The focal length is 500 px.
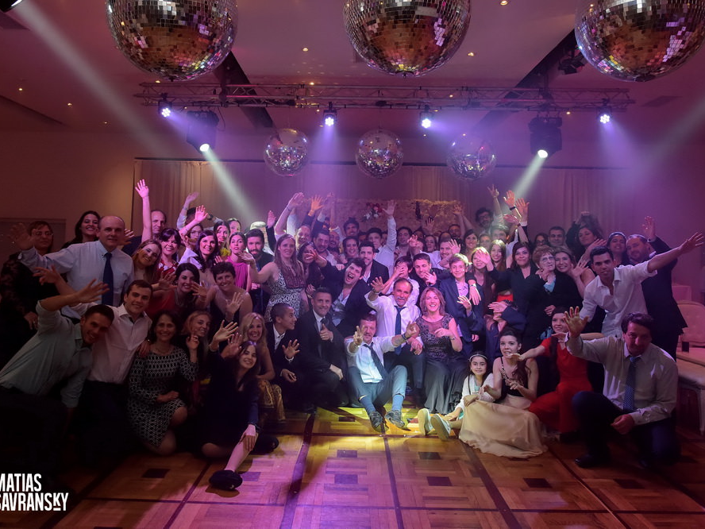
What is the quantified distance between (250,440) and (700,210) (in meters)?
9.29

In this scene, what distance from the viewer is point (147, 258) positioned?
4.00m

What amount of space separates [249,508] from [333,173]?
7.09m

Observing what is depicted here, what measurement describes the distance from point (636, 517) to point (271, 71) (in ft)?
17.4

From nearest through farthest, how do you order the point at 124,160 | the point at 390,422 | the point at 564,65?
1. the point at 390,422
2. the point at 564,65
3. the point at 124,160

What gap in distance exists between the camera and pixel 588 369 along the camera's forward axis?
166 inches

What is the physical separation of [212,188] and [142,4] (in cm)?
773

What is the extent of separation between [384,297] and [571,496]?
7.47ft

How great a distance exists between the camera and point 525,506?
2.85 metres

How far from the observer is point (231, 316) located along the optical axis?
4285 millimetres

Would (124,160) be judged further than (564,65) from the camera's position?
Yes

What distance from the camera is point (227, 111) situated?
24.7ft

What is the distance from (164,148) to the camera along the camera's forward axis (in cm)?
907

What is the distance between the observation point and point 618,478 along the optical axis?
129 inches

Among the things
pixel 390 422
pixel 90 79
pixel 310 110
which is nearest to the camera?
pixel 390 422

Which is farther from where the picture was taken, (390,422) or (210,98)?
(210,98)

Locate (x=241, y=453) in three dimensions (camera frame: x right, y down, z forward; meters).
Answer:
(-0.70, 1.19, 3.15)

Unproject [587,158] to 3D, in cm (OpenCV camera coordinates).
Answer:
(429, -194, 927)

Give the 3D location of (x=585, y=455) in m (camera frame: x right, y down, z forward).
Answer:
(1.60, 1.31, 3.48)

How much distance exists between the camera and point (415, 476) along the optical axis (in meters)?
3.22

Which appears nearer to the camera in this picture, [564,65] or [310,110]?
[564,65]

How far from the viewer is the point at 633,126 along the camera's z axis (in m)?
8.08

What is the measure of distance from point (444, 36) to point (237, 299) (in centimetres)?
314
